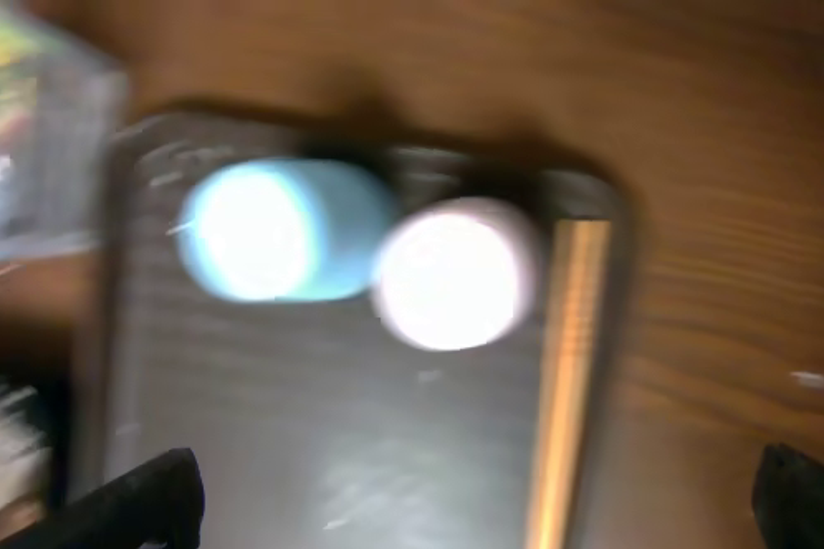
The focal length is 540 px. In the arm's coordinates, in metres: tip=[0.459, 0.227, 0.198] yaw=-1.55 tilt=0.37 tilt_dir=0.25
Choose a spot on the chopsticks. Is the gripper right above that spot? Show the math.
Chopsticks: pixel (561, 397)
Spot straight below the gripper: (515, 332)
Gap right in the image ≈ 0.026 m
Gap up in the image ≈ -0.037 m
Image right, in the arm's axes = (cos(yaw), sin(yaw)) = (cos(-1.55), sin(-1.55)) = (0.021, -1.000)
Image up, in the arm's axes = (-sin(yaw), cos(yaw)) = (1.000, 0.021)
Move = gap right × image right + gap up × image up = 0.026 × (0.021, -1.000) + (-0.037) × (1.000, 0.021) = (-0.036, -0.027) m
Target = tip + move = (0.459, 0.227) + (-0.036, -0.027) = (0.423, 0.200) m
Length of the move = √((-0.036)² + (-0.027)²) = 0.045 m
Lined up (within 0.02 m)? 0.045 ≥ 0.02, so no
